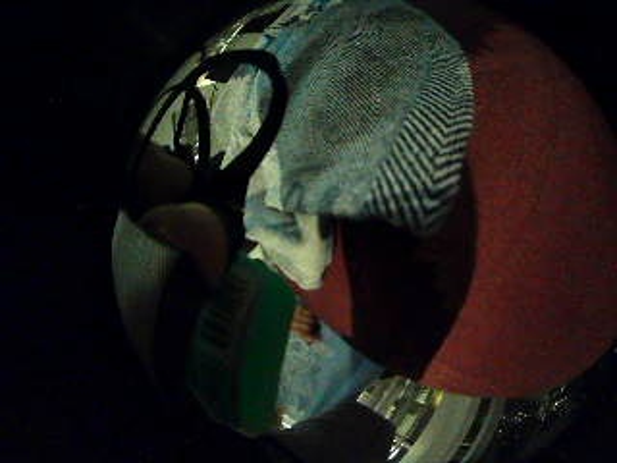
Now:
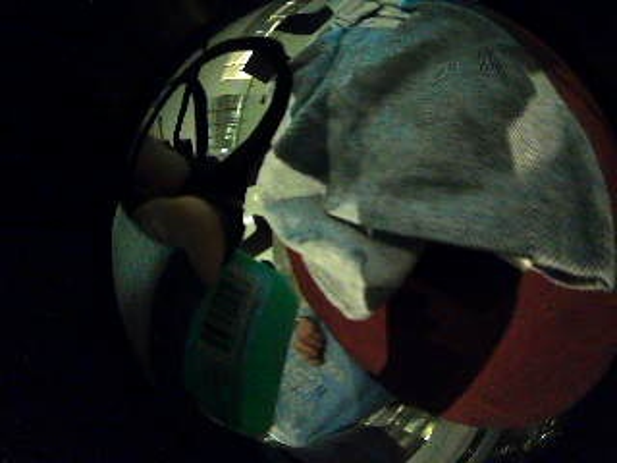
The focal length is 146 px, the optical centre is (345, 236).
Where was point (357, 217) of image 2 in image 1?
[280, 204]
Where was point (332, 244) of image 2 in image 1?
[270, 227]
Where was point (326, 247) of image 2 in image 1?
[267, 231]
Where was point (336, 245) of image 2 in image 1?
[272, 228]
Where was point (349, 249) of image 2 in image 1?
[280, 229]
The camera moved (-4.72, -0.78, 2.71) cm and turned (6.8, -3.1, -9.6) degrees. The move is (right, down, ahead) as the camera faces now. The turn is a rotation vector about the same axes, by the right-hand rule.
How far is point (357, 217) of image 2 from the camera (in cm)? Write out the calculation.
In image 1: (280, 204)
Lens distortion: small
With the camera's turn undone = (280, 204) rotated by (-6.8, 3.1, 9.6) degrees = (295, 213)
Shift in x = 295 - 357 = -62 px
Pixels from centre = 295 - 345 = -50 px
Depth = (focal length * move right - pixels from centre * move ahead) / shift = (146 * (-4.72) - (-50) * 2.71) / (-62) = (-689.12 - (-135.5)) / (-62) = -553.62 / (-62) = 8.9 cm
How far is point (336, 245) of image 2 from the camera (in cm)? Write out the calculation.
In image 1: (272, 228)
Lens distortion: small
With the camera's turn undone = (272, 228) rotated by (-6.8, 3.1, 9.6) degrees = (283, 234)
Shift in x = 283 - 336 = -53 px
Pixels from centre = 283 - 345 = -62 px
Depth = (focal length * move right - pixels from centre * move ahead) / shift = (146 * (-4.72) - (-62) * 2.71) / (-53) = (-689.12 - (-168.02)) / (-53) = -521.1 / (-53) = 9.8 cm
